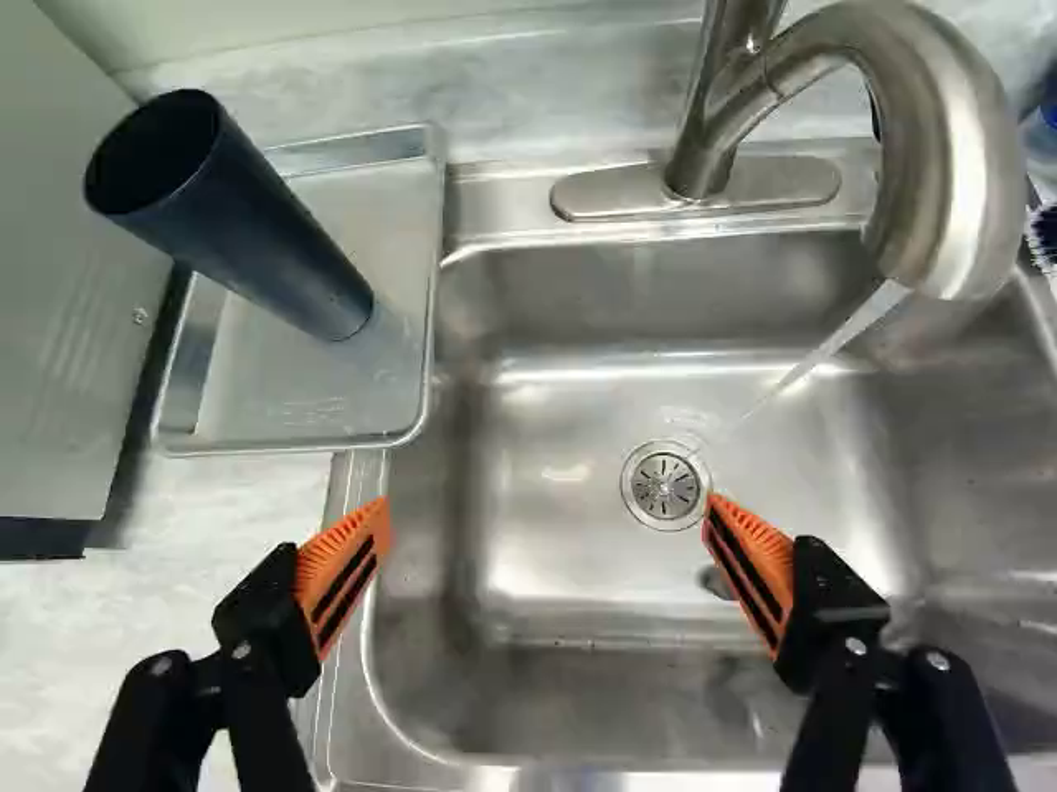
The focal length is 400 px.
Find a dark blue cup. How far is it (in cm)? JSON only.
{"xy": [248, 225], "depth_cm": 22.8}
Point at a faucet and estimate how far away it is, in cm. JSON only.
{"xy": [947, 150], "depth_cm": 12.7}
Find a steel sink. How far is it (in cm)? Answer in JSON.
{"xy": [547, 621], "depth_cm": 44.9}
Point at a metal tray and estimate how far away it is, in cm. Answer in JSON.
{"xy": [312, 424], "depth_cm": 33.0}
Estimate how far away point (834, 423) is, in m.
0.491
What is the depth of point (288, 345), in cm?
35.8
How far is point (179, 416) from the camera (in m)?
0.336
